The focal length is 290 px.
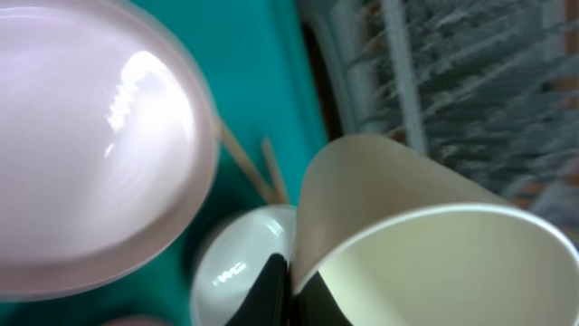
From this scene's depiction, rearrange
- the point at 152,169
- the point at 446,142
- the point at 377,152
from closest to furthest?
the point at 377,152, the point at 152,169, the point at 446,142

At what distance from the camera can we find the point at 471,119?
1.460 feet

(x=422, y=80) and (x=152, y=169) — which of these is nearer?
(x=152, y=169)

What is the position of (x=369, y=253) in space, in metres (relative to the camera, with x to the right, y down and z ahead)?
(0.034, 0.039, 0.128)

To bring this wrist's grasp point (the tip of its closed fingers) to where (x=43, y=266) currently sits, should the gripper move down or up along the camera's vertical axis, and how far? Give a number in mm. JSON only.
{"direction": "down", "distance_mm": 31}

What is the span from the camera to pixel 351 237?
2.42 inches

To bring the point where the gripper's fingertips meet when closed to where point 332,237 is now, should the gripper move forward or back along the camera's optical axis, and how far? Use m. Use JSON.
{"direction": "back", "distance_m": 0.029}

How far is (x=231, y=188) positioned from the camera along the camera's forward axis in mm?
255

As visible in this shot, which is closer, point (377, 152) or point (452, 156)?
point (377, 152)

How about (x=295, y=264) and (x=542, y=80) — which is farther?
(x=542, y=80)

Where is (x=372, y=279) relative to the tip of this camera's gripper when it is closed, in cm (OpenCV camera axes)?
(3.5, 1.5, 2.8)

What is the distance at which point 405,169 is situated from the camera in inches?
3.36

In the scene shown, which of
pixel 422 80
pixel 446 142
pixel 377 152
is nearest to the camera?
pixel 377 152

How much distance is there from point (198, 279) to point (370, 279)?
0.428 feet

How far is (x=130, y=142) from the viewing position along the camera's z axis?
0.208 metres

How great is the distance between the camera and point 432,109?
40.1cm

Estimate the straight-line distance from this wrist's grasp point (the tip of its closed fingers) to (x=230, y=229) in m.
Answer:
0.127

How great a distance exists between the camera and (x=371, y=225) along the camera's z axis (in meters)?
0.061

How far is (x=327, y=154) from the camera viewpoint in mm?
122

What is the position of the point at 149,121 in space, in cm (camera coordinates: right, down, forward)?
(-10.3, -3.1, 21.3)

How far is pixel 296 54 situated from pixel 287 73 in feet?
0.062

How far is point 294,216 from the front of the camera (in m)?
0.248

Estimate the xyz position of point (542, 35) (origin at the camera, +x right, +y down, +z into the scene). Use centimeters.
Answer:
(42.5, -21.6, 49.1)

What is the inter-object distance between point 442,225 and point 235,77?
0.647ft

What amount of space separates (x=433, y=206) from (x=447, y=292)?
68 millimetres

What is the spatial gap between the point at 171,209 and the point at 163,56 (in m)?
0.112

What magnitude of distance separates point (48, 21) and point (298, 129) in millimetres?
198
